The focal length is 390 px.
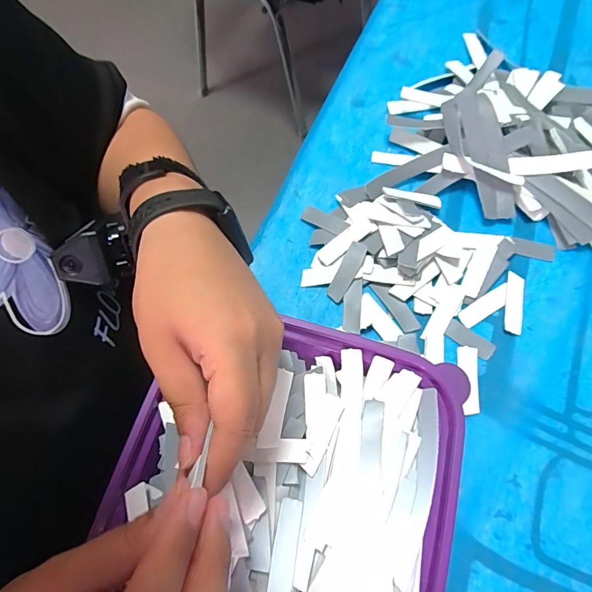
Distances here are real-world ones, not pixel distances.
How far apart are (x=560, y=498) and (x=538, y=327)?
4.44 inches

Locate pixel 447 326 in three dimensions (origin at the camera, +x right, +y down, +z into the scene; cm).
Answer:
(11.2, 2.3, 29.1)

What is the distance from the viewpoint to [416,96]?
1.176ft

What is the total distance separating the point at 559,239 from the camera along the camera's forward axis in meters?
0.318

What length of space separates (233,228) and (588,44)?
45.3 cm

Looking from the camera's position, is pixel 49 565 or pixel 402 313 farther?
pixel 402 313

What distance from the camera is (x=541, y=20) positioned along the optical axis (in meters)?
0.424

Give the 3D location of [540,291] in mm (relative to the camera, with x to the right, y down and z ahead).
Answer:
(187, -3, 302)

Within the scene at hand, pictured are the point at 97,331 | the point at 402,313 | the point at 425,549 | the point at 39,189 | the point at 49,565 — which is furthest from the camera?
the point at 402,313

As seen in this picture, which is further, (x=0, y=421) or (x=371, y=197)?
(x=371, y=197)

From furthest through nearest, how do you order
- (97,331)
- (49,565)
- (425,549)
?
(97,331), (425,549), (49,565)

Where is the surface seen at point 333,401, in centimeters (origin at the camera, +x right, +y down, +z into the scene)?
(2.3, 6.5, 24.4)

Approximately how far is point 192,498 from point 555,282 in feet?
0.978

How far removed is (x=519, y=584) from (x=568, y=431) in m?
0.100

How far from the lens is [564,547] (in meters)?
0.240

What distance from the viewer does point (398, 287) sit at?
298 millimetres

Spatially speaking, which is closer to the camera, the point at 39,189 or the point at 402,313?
the point at 39,189

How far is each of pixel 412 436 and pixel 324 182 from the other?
0.215 m

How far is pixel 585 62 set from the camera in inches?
15.90

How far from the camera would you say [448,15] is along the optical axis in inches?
16.58

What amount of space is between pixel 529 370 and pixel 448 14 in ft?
1.252

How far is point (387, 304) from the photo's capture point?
298mm

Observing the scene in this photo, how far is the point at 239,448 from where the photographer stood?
0.161 metres
